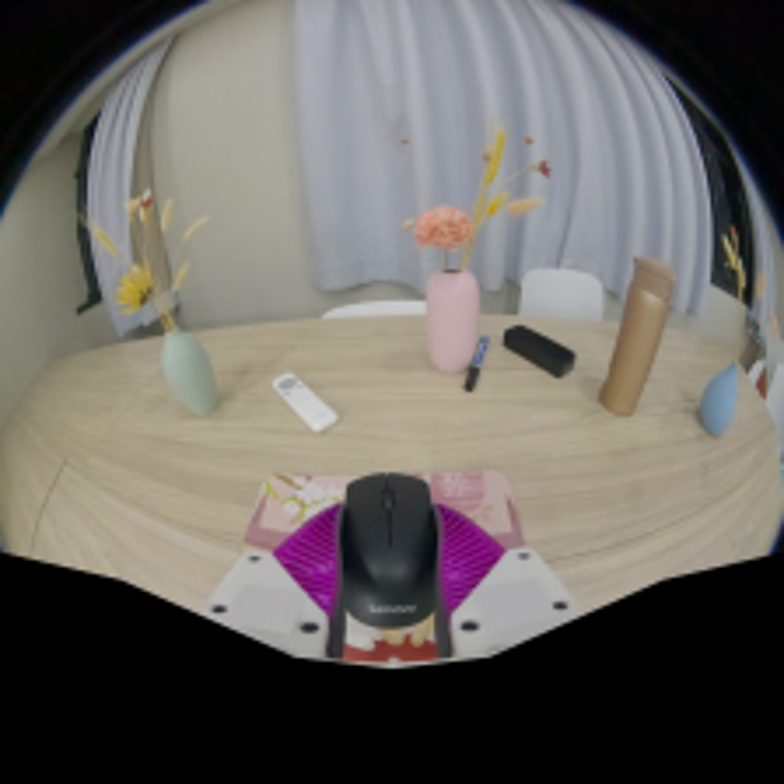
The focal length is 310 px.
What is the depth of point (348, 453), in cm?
33.6
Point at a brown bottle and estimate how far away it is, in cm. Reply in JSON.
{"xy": [628, 372], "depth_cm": 30.4}
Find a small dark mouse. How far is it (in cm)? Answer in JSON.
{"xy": [386, 533], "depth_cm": 12.0}
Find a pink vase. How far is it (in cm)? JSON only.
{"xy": [453, 299], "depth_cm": 36.3}
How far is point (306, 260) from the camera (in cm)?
96.7
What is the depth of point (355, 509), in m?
0.139
